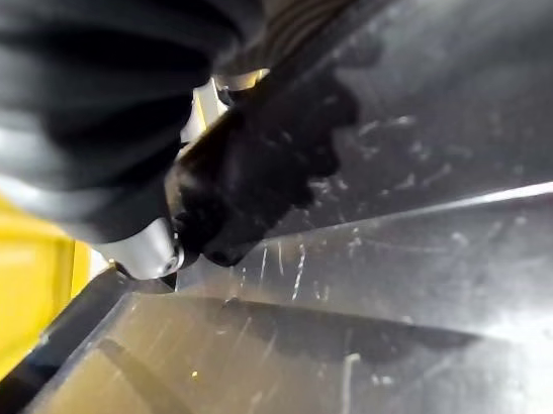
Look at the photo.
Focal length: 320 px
the spot at (x=424, y=252) camera distance: 6.3 centimeters
the spot at (x=381, y=204) range from camera: 7.4 centimeters
camera depth of the spot at (x=225, y=237): 10.4 centimeters
the spot at (x=119, y=316) depth estimate: 12.3 centimeters
